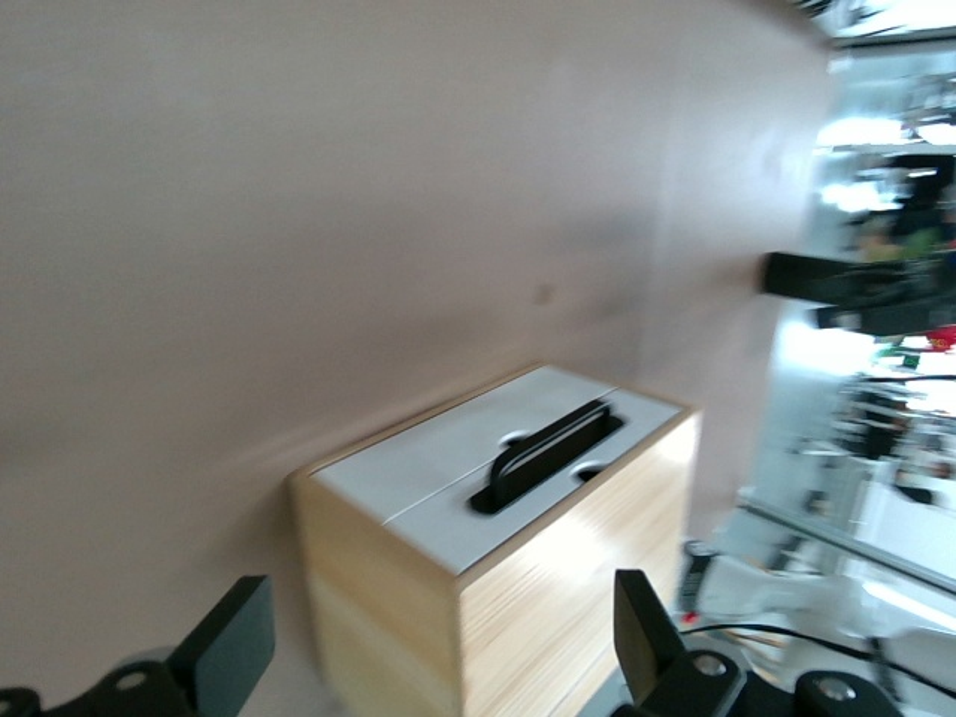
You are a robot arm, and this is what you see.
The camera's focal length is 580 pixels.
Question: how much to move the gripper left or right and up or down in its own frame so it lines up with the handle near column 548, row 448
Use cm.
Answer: right 6.6 centimeters; down 3.8 centimeters

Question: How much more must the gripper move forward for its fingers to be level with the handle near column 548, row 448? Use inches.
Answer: about 12.9 inches

